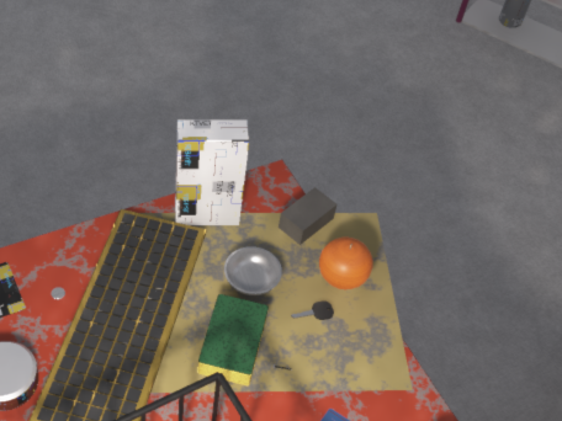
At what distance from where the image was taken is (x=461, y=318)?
2.201 meters

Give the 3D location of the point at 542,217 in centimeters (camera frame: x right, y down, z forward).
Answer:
(70.6, 2.0, 244.3)

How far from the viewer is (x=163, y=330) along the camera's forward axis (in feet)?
3.711

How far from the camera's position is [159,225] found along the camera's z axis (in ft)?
4.073

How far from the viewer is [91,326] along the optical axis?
1.119 meters

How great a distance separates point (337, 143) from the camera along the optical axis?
8.329ft

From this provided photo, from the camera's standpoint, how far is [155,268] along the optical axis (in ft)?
3.902

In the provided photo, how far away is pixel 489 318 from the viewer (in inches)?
87.04

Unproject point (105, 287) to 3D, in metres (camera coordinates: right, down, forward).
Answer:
(-0.238, 0.105, 1.163)

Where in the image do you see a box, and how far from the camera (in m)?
(210, 171), 1.178 m

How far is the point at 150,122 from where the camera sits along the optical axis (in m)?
2.513

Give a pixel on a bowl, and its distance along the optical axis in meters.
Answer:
(253, 271), 1.222 meters

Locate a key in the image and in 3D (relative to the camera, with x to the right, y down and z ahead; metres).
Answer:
(318,312), at (0.051, 0.139, 1.192)
